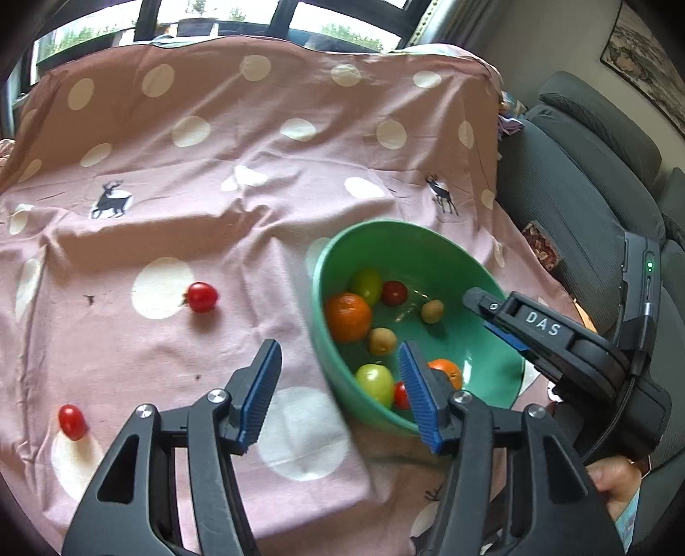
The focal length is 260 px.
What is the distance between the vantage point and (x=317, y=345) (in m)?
0.182

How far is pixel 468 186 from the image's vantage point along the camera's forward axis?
509 millimetres

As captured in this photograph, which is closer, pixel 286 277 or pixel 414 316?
pixel 286 277

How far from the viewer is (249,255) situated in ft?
0.749

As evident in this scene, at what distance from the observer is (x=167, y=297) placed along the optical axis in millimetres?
201

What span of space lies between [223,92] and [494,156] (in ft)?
2.056

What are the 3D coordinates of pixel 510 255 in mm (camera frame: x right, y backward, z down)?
(387, -519, -58)

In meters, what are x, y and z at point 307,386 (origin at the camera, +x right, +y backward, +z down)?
(-0.025, -0.171, 0.074)

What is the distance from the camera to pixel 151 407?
0.202 feet

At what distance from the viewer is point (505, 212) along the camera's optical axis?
557 mm

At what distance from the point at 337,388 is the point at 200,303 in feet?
0.426

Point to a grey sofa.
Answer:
(591,180)

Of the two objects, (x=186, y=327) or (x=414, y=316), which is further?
(x=414, y=316)

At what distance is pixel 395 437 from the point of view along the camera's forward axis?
0.606 ft

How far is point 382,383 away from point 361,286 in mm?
98

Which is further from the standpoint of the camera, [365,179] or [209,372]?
[365,179]

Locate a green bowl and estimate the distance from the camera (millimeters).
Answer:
(428, 252), 266 millimeters

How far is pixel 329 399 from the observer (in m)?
0.165

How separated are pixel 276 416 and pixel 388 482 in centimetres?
9.5
